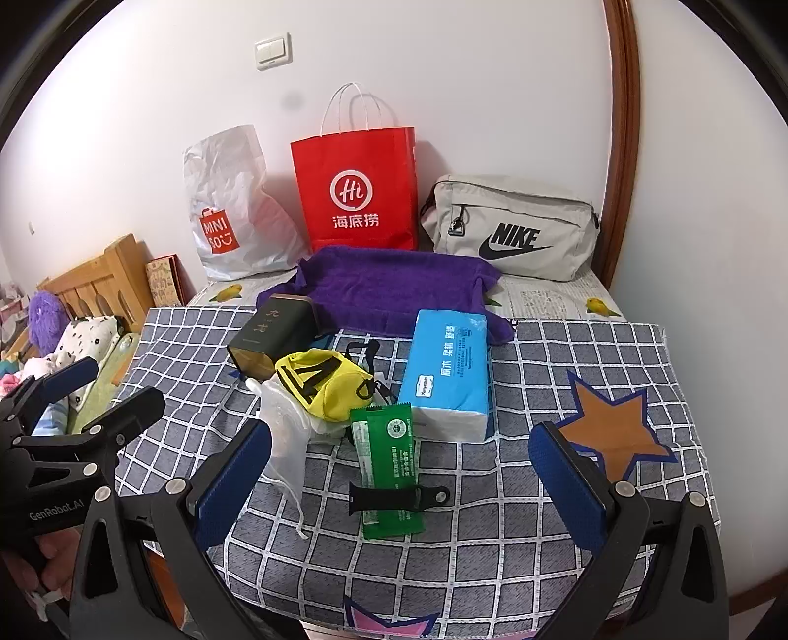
the blue tissue pack @ (444, 383) how wide
I need it in cm.
The width of the blue tissue pack @ (444, 383) is 8.7 centimeters.
If you stretched a string from the purple towel @ (376, 292) straight to the blue tissue pack @ (444, 383), how long would it be in cm?
As the crow flies, the purple towel @ (376, 292) to the blue tissue pack @ (444, 383) is 27.5 centimeters.
Tell me which of the grey checked blanket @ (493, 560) and the purple towel is more distant from the lens.
Ranking the grey checked blanket and the purple towel by depth, the farther comes out as the purple towel.
Order the beige Nike bag @ (526, 227) and the green wipes pack @ (381, 430) by distance to the camera: which is closest?
Of the beige Nike bag @ (526, 227) and the green wipes pack @ (381, 430), the one in front from the camera's view is the green wipes pack.
Judging from the image, how far is the beige Nike bag @ (526, 227) from the grey checked blanket @ (493, 560) in cm?
The real-world distance between the beige Nike bag @ (526, 227) and the grey checked blanket @ (493, 560) is approximately 52.9 centimeters.
